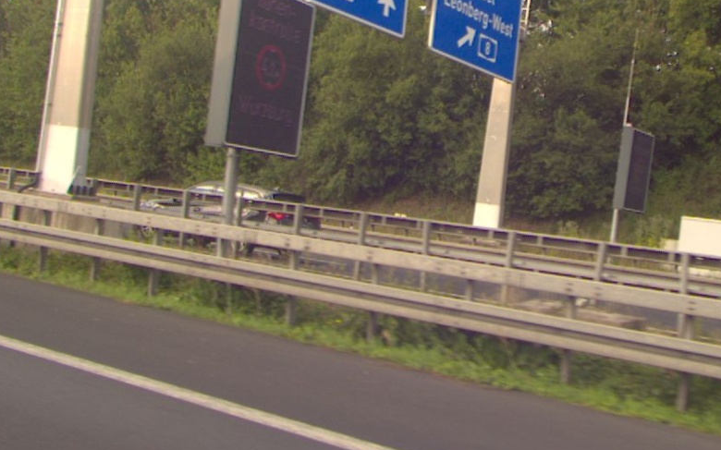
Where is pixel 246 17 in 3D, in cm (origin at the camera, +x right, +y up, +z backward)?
(-167, 299, -1389)

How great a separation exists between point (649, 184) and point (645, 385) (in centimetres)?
2043

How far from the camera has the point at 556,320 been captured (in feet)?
31.3

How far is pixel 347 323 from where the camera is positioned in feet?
38.1

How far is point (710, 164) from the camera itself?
30.7 metres

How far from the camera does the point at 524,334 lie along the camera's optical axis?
9714 mm

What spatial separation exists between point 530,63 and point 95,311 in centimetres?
2415

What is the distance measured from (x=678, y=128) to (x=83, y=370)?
27.5m

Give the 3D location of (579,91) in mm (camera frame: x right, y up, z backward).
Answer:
(7797, 4583, -31851)

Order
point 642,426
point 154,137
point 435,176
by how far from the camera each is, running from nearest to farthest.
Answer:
point 642,426, point 435,176, point 154,137

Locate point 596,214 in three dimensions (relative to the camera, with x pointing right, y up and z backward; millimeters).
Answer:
(8599, 351, -32393)

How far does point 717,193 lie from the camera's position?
31.0 m

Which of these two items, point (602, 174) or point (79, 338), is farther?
point (602, 174)

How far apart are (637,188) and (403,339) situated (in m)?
18.6

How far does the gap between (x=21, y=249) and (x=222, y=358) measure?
909 cm

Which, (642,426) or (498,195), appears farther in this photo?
(498,195)

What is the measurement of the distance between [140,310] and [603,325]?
599 centimetres

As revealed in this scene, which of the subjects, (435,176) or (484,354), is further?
(435,176)

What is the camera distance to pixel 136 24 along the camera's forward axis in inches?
1930

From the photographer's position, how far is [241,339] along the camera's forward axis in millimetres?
10530

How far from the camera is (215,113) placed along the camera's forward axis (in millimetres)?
13866

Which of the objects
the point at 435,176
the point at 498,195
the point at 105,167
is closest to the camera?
the point at 498,195

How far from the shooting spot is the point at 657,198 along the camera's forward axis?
32.2 metres
